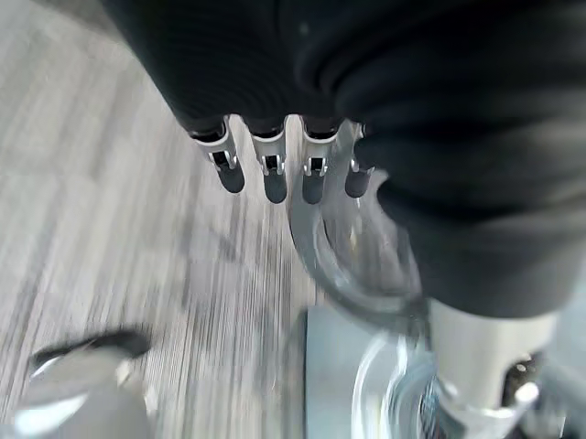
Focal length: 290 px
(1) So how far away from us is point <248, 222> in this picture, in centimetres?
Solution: Approx. 78.4 cm
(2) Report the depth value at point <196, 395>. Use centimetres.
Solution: Approx. 59.2 cm
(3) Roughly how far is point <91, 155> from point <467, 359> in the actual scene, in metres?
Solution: Approx. 0.743 m
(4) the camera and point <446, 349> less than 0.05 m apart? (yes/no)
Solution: No
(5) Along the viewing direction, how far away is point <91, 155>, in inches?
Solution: Approx. 23.7 in
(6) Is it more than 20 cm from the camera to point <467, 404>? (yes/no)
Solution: No
